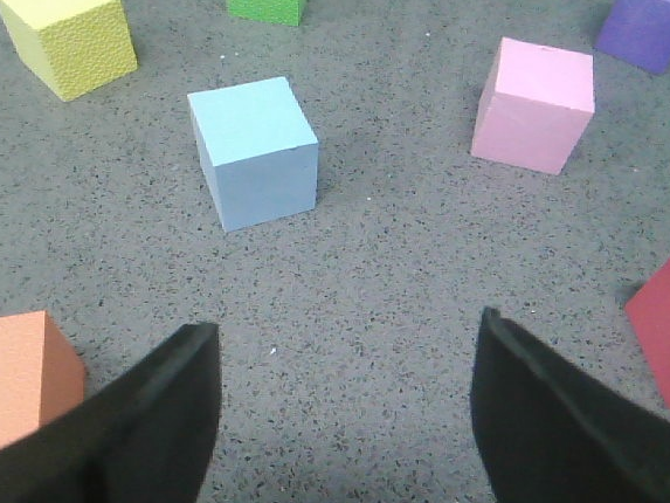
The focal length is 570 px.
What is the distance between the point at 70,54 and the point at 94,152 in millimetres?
69

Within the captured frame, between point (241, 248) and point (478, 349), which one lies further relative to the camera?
point (241, 248)

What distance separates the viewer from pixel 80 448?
0.236ft

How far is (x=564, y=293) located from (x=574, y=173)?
10.2 centimetres

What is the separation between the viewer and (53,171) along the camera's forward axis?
0.372 m

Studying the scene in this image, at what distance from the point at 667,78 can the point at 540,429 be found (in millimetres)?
483

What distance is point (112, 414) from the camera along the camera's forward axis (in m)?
0.080

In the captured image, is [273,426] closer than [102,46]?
Yes

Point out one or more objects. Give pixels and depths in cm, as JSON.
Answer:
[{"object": "yellow cube", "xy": [66, 28], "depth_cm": 37.1}, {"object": "orange cube", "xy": [13, 379], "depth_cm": 23.2}]

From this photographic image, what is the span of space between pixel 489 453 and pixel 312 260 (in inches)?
9.57

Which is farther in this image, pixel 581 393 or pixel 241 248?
pixel 241 248

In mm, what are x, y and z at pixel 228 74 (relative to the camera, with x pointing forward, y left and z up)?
(436, 81, 136)

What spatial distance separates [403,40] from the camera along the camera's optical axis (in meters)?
0.476

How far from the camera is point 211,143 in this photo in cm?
31.2

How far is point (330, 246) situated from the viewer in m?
0.352

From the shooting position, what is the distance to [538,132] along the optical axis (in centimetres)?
37.2

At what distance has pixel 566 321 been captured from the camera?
334 millimetres

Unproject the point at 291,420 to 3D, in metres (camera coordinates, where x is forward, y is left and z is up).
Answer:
(0.291, 0.021, -0.084)
